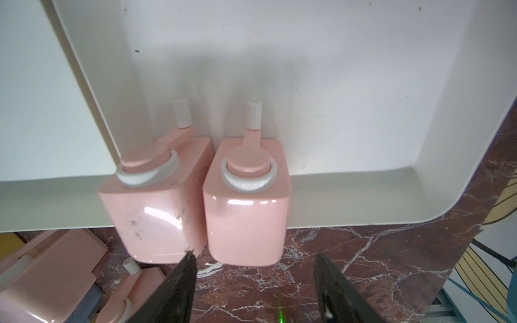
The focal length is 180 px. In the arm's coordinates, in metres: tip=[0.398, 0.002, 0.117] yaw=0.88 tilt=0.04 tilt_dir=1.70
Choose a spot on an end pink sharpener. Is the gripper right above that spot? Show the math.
End pink sharpener: pixel (151, 196)
Spot straight below the gripper: (254, 231)
Offset right in the image ≈ -0.059 m
Offset up in the image ≈ 0.024 m
Image right, in the arm's axes = (cos(yaw), sin(yaw)) = (cos(0.88), sin(0.88)) = (0.637, 0.771)
Image up, in the arm's axes = (-sin(yaw), cos(yaw)) = (-0.771, 0.637)
Move = offset right * image right + offset up * image up = -0.059 * (0.637, 0.771) + 0.024 * (-0.771, 0.637) = (-0.056, -0.030) m
Goal = tip + move = (0.398, 0.002) + (-0.056, -0.030) = (0.342, -0.028) m
Length of the move = sqrt((-0.056)^2 + (-0.030)^2) = 0.064 m
Lined up (within 0.02 m)? 0.064 >= 0.02, so no
